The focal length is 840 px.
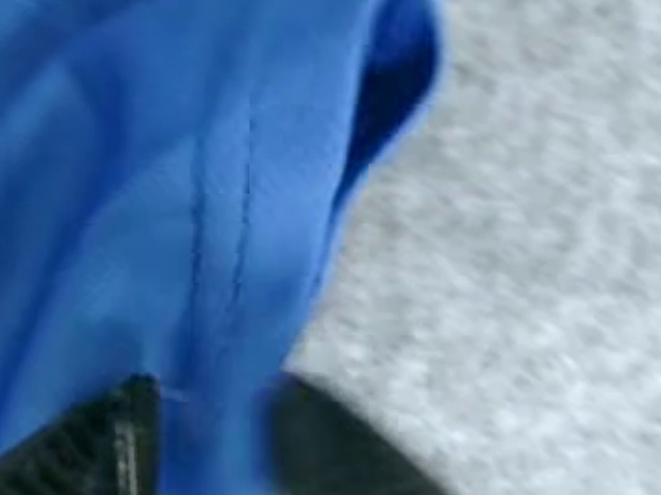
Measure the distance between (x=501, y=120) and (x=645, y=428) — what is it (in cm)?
6.7

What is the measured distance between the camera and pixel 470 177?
0.16 meters

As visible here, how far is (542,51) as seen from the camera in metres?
0.16

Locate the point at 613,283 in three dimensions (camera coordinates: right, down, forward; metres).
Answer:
(0.053, 0.007, 0.168)

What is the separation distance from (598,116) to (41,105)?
0.10 meters

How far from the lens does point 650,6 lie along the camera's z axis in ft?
0.52

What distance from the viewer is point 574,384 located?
0.564 ft

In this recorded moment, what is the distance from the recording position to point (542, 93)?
0.527ft

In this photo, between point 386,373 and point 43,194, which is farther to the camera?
point 386,373

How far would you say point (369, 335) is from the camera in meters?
0.17

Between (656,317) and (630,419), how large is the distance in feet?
0.07

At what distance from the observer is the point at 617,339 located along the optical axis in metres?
0.17

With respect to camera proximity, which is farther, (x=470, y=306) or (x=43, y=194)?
(x=470, y=306)

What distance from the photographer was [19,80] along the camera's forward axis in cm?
14.0

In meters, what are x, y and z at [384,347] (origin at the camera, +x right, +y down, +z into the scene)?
(0.010, 0.020, 0.168)
